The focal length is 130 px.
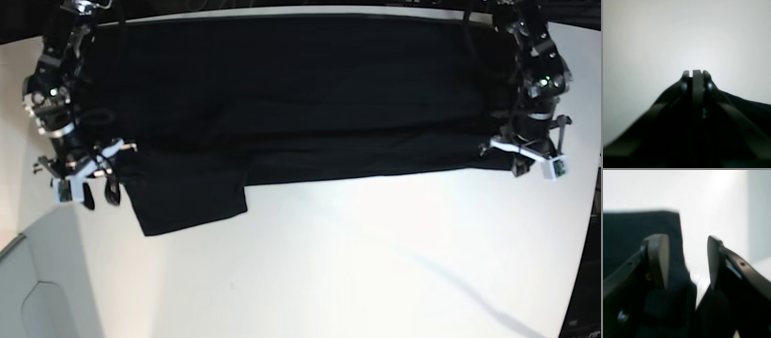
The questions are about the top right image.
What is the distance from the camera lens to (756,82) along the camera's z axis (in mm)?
184

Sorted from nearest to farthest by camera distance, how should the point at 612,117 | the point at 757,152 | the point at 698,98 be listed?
the point at 757,152 < the point at 698,98 < the point at 612,117

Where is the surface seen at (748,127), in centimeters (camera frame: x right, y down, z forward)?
(3.0, 2.1, 6.4)

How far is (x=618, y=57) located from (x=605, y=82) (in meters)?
0.041

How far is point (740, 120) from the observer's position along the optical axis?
0.068m

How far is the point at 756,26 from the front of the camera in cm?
21.2

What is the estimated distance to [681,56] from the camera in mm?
200

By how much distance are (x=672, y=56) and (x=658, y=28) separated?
0.053 m

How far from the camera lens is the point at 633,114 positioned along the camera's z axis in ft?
0.581

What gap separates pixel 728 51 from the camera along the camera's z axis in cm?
20.0

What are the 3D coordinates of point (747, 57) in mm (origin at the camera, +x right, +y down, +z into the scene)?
(90, -39, 196)

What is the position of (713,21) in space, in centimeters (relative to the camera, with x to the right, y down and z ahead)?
(4.2, -10.0, 21.7)

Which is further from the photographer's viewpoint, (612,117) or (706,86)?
(612,117)

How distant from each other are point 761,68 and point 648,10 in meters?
0.199

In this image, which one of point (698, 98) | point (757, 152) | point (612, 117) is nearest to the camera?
point (757, 152)

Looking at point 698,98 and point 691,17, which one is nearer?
point 698,98

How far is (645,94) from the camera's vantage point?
7.27 inches

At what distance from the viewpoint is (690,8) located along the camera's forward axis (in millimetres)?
225

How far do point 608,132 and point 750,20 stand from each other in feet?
0.867

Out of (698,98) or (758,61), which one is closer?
(698,98)

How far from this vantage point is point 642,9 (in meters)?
0.226

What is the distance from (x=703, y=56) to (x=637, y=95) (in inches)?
4.26

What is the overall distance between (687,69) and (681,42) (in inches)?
1.72
